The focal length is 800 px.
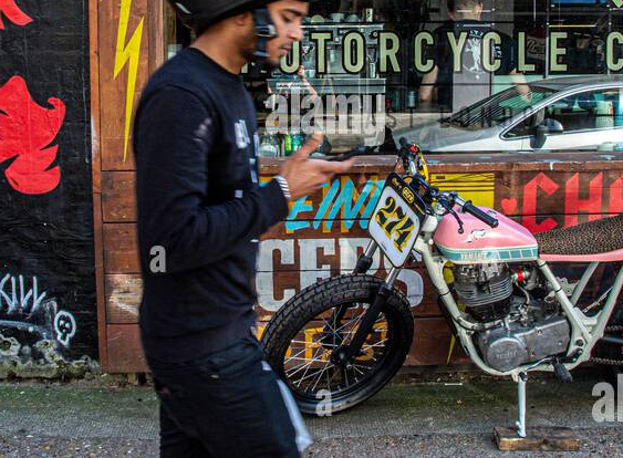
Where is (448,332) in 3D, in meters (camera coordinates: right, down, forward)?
(0.81, 0.60, 4.75)

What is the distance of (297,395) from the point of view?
13.9 feet

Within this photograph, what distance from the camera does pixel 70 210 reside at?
4.71 m

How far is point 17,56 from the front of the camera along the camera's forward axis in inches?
181

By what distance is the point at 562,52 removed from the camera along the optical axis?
504 cm

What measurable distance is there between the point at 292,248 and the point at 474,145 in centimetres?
131

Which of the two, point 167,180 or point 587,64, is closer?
point 167,180

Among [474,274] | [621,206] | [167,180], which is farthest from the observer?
[621,206]

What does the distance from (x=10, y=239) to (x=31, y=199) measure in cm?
27

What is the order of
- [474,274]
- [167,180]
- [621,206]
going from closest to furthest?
[167,180]
[474,274]
[621,206]

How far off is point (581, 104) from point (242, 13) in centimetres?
349

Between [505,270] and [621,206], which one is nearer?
[505,270]

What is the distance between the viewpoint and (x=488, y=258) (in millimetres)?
3832

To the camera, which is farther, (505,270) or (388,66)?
(388,66)

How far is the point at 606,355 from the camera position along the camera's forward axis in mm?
4347

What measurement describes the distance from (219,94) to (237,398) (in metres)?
0.78

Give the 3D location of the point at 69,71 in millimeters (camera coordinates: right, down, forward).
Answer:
(-1401, -916, 4593)

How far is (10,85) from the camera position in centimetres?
462

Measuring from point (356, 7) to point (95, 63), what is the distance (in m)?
1.63

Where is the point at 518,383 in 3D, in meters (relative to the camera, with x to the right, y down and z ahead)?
(1.02, 0.75, 3.98)

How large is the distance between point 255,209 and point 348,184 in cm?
265

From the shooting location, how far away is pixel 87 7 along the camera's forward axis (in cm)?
452

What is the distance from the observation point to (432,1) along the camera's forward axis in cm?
495
